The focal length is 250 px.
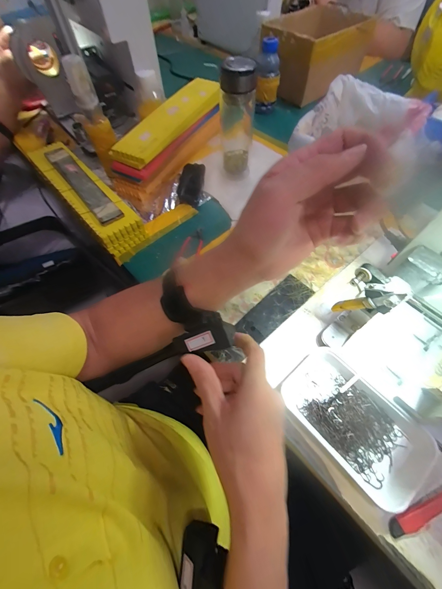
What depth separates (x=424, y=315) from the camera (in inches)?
14.54

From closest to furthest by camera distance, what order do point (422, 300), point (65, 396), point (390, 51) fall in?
point (65, 396) → point (422, 300) → point (390, 51)

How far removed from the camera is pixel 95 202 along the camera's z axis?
1.592ft

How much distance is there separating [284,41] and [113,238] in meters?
0.77

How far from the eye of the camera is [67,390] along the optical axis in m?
0.26

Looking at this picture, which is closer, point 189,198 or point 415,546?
point 415,546

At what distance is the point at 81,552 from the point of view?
17.8cm

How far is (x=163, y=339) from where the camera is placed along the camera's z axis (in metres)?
0.32

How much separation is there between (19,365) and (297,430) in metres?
0.32

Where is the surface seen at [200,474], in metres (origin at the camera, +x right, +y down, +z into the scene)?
(-0.028, 0.247, 0.340)

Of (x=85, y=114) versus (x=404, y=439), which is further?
(x=85, y=114)

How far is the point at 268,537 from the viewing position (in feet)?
0.68

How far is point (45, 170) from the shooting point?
0.57 meters

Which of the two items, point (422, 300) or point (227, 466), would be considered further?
point (422, 300)

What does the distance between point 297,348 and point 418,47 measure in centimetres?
88.7

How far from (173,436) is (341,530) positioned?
0.41m

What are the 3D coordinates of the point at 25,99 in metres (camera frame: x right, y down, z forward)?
(-0.676, -0.673, 0.859)

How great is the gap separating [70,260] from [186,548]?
0.95 m

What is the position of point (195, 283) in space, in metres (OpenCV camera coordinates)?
(-0.027, -0.012, 0.263)

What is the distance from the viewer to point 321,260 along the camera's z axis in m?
0.46

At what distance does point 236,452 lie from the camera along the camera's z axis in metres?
0.22

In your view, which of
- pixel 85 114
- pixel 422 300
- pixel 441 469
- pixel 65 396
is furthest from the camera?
pixel 85 114

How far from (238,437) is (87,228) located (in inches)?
35.85
